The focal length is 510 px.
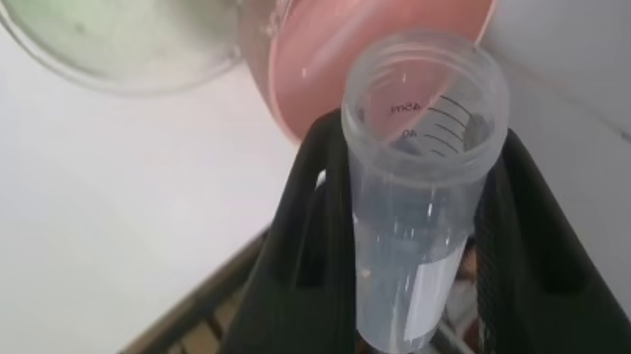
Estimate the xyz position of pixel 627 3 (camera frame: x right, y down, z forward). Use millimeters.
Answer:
(189, -105, 284)

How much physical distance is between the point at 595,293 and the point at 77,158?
261mm

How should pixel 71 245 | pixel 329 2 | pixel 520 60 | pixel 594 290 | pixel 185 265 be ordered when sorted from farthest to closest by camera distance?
1. pixel 520 60
2. pixel 185 265
3. pixel 71 245
4. pixel 329 2
5. pixel 594 290

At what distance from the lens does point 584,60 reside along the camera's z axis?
1.153 feet

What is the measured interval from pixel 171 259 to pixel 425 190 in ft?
0.999

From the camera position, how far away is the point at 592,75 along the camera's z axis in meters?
0.356

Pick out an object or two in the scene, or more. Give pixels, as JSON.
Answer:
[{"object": "clear test tube", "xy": [417, 179]}]

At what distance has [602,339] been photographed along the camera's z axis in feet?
0.224

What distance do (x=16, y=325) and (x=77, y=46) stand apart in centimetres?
18.4

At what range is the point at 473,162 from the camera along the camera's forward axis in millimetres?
94

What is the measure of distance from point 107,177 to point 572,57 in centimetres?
32.8

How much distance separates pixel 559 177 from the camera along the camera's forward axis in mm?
460

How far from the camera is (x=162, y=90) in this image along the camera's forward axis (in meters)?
0.277

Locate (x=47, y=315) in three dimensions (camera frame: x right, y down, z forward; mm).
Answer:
(-164, 85, 335)

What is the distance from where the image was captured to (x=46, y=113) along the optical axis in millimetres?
249

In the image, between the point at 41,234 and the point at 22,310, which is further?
the point at 22,310

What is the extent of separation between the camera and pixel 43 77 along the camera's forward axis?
23.8cm

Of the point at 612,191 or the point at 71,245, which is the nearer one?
the point at 71,245
